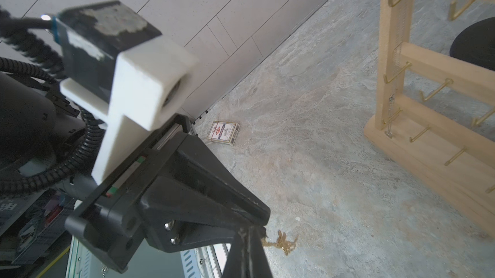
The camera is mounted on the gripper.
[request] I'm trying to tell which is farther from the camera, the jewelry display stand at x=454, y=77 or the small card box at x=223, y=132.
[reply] small card box
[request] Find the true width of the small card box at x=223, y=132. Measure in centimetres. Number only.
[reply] 6.1
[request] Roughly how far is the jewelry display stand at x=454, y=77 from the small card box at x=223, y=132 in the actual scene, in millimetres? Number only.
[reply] 461
